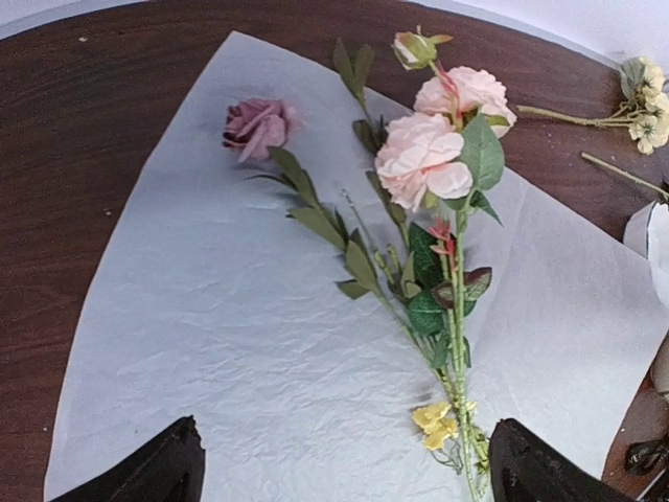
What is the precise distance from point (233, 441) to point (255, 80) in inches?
10.02

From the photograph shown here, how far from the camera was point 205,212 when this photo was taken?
21.4cm

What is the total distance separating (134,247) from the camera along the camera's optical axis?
0.20 meters

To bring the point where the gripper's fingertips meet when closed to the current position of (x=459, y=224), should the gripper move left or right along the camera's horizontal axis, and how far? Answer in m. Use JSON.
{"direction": "right", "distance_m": 0.076}

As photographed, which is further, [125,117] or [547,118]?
[547,118]

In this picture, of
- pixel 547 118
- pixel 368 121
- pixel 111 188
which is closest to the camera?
pixel 111 188

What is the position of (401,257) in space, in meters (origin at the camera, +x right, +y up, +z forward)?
(0.042, 0.003, 0.247)

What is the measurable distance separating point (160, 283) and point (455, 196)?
0.639 ft

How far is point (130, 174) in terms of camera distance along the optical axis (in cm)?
20.2

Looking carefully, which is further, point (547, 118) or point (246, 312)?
point (547, 118)

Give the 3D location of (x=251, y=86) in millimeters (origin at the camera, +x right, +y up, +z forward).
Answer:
(-67, 128, 229)

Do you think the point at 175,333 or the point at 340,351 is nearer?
the point at 175,333

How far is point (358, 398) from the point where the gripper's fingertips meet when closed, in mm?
145

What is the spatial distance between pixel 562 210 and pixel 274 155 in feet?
0.90

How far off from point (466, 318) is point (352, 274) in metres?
0.10

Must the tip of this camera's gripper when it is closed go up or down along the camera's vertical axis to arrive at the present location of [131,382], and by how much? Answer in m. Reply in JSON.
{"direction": "down", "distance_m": 0.025}

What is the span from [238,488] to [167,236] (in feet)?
0.58

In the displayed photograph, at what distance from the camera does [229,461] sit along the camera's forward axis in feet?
0.67

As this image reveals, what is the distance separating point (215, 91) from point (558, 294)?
341 millimetres

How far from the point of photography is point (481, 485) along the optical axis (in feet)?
0.83

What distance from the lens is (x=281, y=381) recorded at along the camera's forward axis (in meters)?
0.22

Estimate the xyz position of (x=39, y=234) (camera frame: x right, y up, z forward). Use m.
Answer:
(-0.209, 0.019, 0.179)

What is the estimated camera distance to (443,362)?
0.24 meters

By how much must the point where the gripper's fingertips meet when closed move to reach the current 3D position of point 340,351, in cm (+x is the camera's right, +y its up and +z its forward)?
(-0.3, -0.7, 13.8)

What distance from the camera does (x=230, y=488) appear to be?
20.1 cm

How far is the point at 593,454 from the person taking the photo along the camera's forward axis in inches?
11.90

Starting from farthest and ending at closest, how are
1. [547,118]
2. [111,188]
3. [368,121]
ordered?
[547,118], [368,121], [111,188]
